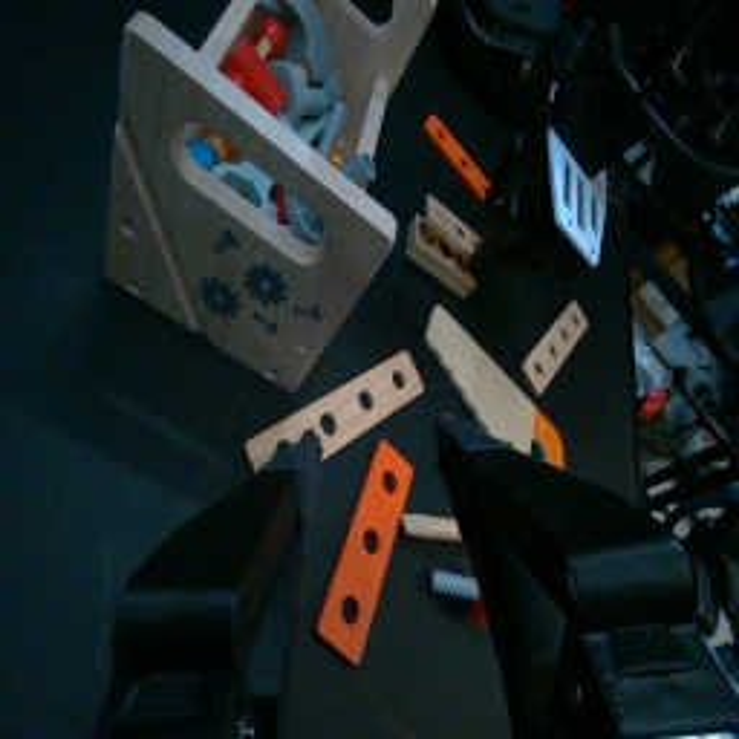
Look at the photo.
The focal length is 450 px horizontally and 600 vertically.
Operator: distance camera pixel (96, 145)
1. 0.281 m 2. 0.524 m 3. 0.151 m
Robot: 1
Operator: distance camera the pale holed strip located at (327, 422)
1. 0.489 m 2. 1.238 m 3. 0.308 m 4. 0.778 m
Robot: 3
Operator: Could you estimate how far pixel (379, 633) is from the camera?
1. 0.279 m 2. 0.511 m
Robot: 1
